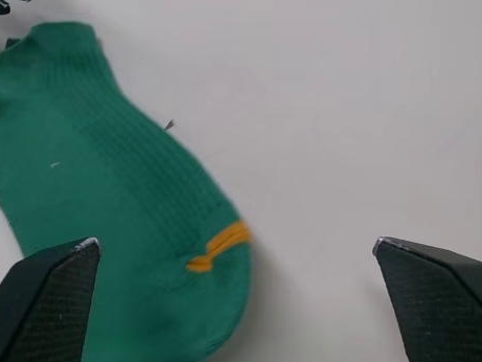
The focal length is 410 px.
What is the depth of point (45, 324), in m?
0.068
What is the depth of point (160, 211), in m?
0.154
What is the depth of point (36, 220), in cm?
16.5
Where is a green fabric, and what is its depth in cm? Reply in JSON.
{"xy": [76, 165], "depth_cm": 17.5}
